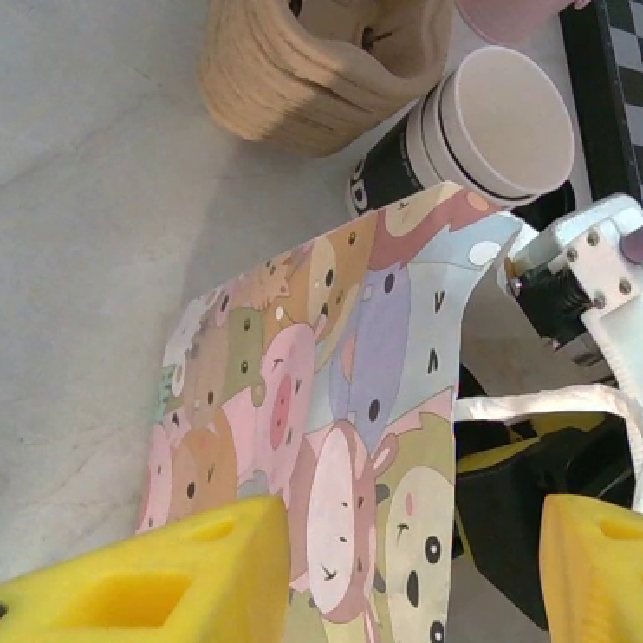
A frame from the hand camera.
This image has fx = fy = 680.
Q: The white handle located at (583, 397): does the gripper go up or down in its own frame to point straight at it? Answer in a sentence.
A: In the end effector's frame, the vertical direction toward the white handle located at (583, 397) is down.
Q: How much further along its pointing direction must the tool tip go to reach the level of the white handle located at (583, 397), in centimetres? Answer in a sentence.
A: For the fingertips to be even with the white handle located at (583, 397), the arm must advance 8.1 cm.
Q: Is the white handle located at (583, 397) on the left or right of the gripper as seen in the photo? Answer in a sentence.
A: Horizontally, the white handle located at (583, 397) is offset from the gripper to the right.
